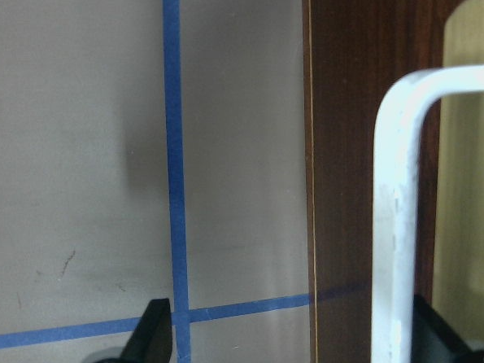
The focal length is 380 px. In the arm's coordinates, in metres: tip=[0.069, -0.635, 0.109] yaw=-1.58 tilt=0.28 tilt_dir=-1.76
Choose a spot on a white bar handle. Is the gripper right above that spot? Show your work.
White bar handle: pixel (394, 217)
Spot straight below the gripper: (229, 226)
Gap right in the image ~ 0.021 m
Gap up in the image ~ 0.049 m
Image right, in the arm's axes = (cos(yaw), sin(yaw)) = (cos(-1.58), sin(-1.58)) = (-0.009, -1.000)
Image up, in the arm's axes = (-sin(yaw), cos(yaw)) = (1.000, -0.009)
Move = gap right * image right + gap up * image up = 0.021 * (-0.009, -1.000) + 0.049 * (1.000, -0.009) = (0.049, -0.021) m
New position = tip + move = (0.069, -0.635) + (0.049, -0.021) = (0.118, -0.656) m
Distance to move = sqrt(0.049**2 + (-0.021)**2) = 0.053 m
Lined up (within 0.02 m)? 0.053 >= 0.02, so no
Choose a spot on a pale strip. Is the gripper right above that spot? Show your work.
Pale strip: pixel (480, 176)
Spot straight below the gripper: (229, 226)
Gap right in the image ~ 0.051 m
Gap up in the image ~ 0.059 m
Image right, in the arm's axes = (cos(yaw), sin(yaw)) = (cos(-1.58), sin(-1.58)) = (-0.009, -1.000)
Image up, in the arm's axes = (-sin(yaw), cos(yaw)) = (1.000, -0.009)
Move = gap right * image right + gap up * image up = 0.051 * (-0.009, -1.000) + 0.059 * (1.000, -0.009) = (0.059, -0.052) m
New position = tip + move = (0.069, -0.635) + (0.059, -0.052) = (0.128, -0.687) m
Distance to move = sqrt(0.059**2 + (-0.052)**2) = 0.079 m
Lined up (within 0.02 m)? 0.079 >= 0.02, so no
